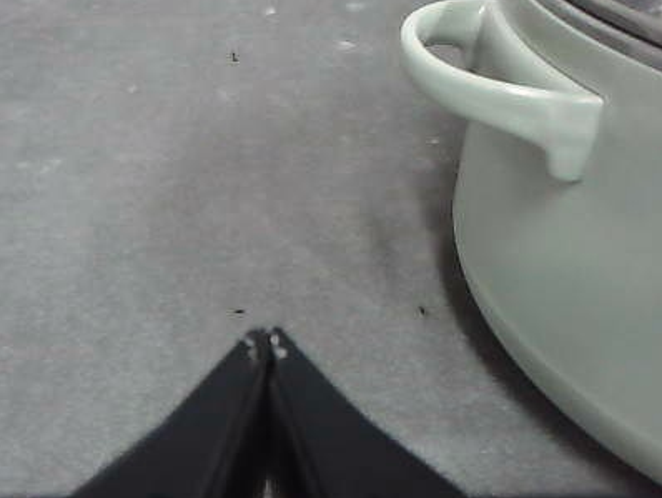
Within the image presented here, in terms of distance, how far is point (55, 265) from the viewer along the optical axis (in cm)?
32.1

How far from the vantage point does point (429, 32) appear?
234mm

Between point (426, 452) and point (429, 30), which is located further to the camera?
point (426, 452)

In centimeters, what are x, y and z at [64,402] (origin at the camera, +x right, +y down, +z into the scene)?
(-9.4, 5.4, 26.4)

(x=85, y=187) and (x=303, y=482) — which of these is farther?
(x=85, y=187)

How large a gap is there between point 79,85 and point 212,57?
0.090 meters

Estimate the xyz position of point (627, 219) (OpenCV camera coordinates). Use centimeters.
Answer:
(7.3, -0.8, 19.5)

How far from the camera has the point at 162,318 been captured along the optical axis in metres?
0.298

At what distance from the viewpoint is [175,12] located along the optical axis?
0.552 meters

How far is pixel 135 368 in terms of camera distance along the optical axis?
0.278m

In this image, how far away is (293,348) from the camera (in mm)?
120

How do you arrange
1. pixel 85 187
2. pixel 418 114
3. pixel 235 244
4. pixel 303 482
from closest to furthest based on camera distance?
1. pixel 303 482
2. pixel 235 244
3. pixel 85 187
4. pixel 418 114

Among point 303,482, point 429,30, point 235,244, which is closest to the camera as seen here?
point 303,482

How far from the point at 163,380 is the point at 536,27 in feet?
0.564

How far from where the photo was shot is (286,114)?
1.416 feet

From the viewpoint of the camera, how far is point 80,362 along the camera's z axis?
27.9 cm

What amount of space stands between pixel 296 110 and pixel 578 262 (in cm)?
25.1

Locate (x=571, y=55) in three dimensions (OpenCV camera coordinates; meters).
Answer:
(0.061, -0.050, 0.198)

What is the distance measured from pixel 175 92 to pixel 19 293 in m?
0.187

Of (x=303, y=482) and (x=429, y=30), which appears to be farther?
(x=429, y=30)

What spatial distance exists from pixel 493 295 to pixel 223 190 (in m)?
0.162

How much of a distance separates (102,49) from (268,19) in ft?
0.402

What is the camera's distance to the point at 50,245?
0.331 metres
